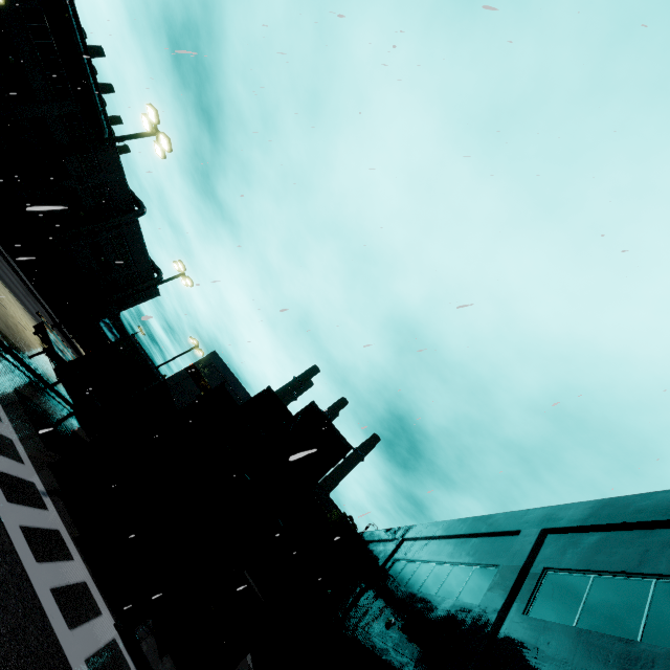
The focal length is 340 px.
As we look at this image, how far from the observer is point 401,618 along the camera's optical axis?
1315 centimetres

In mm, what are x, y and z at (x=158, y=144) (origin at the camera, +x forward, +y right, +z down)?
(17422, -9174, -9881)

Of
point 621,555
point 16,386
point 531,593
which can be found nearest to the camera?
point 621,555

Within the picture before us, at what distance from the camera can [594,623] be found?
7.35m

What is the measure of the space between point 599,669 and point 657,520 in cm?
351

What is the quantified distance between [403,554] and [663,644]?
1385 cm

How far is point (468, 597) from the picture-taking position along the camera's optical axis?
11.3 m

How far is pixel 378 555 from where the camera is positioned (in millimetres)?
21125

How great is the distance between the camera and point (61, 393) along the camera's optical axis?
1731 cm

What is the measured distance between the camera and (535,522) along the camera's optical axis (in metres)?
11.2

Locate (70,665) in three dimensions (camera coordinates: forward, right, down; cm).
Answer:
(555, -438, 548)

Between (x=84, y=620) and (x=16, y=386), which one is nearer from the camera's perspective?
(x=84, y=620)

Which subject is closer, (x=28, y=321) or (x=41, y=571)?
(x=41, y=571)

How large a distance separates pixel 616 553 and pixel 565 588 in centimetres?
158

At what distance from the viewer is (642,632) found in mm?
6465

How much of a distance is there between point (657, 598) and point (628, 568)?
0.85 m

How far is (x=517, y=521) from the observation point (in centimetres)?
1208

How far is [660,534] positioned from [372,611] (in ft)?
41.6

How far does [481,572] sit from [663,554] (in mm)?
6224

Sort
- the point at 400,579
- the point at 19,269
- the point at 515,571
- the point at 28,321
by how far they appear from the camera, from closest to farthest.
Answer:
the point at 515,571, the point at 400,579, the point at 28,321, the point at 19,269

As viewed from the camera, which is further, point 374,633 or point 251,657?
point 251,657

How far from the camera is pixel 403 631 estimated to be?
484 inches

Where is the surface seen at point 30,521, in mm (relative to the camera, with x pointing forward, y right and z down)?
(7215, -6550, 4025)
